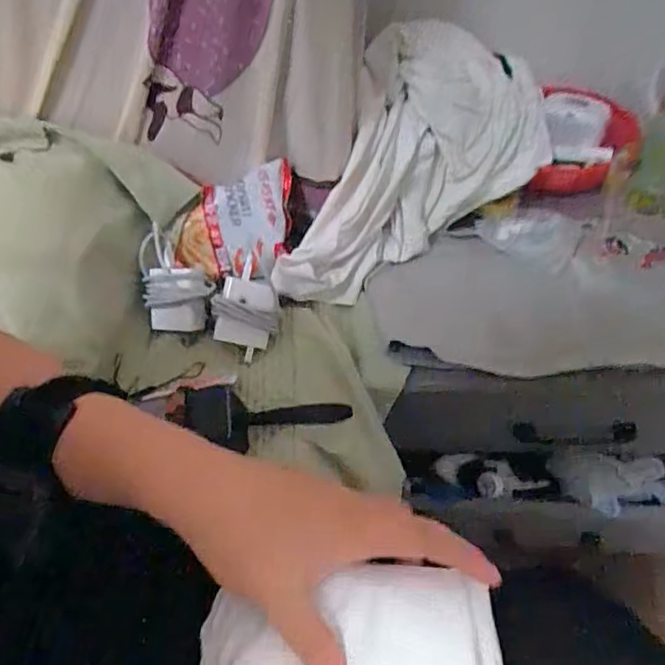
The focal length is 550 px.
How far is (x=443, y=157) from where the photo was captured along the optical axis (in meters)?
0.588

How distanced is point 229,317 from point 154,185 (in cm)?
14.5

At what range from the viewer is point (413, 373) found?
0.539 m

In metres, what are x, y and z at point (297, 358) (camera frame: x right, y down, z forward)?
(-0.034, 0.025, 0.536)

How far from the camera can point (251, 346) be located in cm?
53.7

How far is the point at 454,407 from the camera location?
567 millimetres

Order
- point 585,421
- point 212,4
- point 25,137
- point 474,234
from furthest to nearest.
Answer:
1. point 474,234
2. point 585,421
3. point 25,137
4. point 212,4

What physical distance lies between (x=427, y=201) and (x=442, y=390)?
0.696ft

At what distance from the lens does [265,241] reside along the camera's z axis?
576 millimetres

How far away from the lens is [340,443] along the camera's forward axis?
522 millimetres

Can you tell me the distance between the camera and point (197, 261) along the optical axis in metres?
0.575

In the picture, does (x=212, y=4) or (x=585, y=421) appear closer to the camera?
(x=212, y=4)

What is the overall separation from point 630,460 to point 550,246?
0.895 ft

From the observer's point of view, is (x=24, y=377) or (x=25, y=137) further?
(x=25, y=137)

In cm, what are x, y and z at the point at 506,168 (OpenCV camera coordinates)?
(19.5, -18.4, 61.6)

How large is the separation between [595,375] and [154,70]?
488 millimetres

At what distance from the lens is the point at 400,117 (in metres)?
0.586

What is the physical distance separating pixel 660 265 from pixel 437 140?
0.825 feet

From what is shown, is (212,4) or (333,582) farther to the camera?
(212,4)

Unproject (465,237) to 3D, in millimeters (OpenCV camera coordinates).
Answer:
(155, -111, 644)

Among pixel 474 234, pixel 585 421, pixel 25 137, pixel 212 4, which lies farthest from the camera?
pixel 474 234

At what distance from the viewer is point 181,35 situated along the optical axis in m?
0.509

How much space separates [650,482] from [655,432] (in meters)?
0.108
